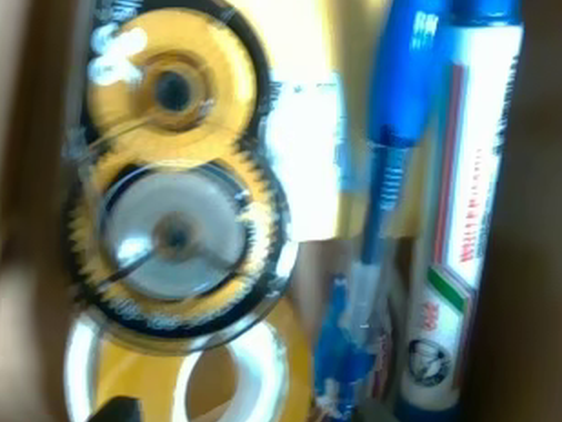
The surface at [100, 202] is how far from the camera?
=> 0.10 m
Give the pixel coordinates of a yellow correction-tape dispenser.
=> [171, 164]
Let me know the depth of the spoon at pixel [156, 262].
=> This image doesn't seem to have a spoon in it.
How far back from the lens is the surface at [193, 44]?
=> 0.10 m
